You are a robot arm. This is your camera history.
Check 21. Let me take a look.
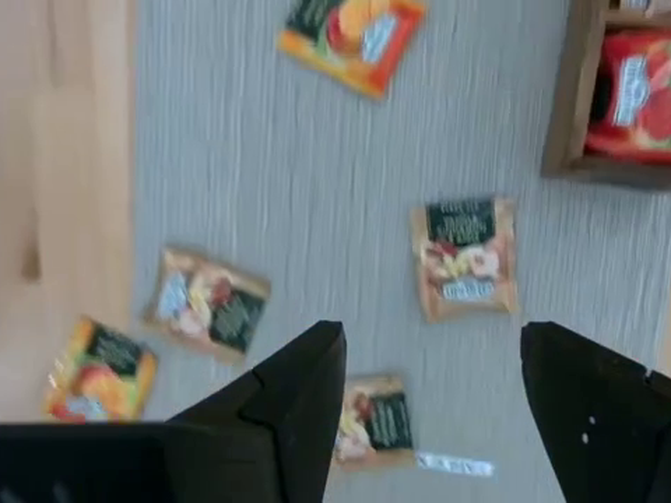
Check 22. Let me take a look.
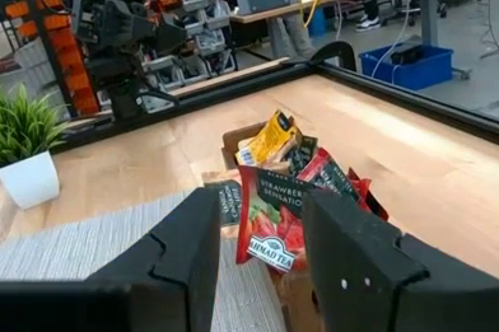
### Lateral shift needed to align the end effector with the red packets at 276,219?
right by 2.6 centimetres

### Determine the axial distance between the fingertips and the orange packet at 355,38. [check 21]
22.8 centimetres

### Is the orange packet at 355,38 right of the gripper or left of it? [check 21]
left

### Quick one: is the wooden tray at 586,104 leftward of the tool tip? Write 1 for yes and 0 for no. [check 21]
0

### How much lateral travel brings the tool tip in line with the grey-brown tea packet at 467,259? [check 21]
right by 4.1 centimetres

